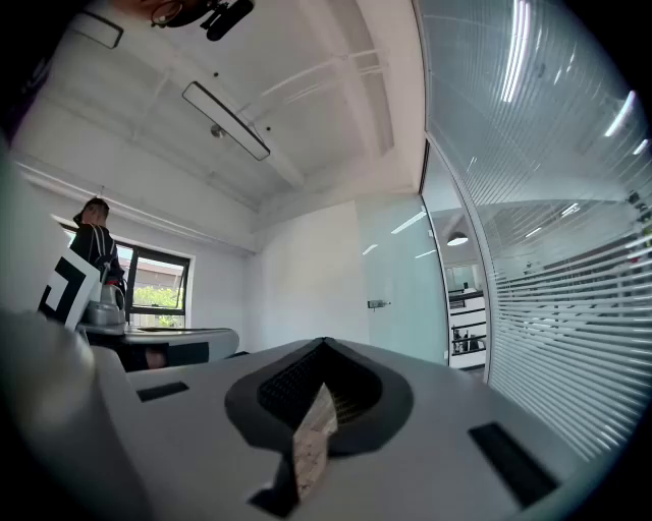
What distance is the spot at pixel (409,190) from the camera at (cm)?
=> About 183.3 centimeters.
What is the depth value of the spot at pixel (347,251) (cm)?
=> 211.8 centimeters, roughly.
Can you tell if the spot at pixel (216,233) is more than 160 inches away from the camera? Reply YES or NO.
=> NO
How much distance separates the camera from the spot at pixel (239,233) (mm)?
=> That's 2812 millimeters.
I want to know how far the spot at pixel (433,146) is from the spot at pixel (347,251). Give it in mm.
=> Roughly 1553 millimeters in a straight line.
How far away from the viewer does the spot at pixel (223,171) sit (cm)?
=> I'd say 222.0 centimeters.
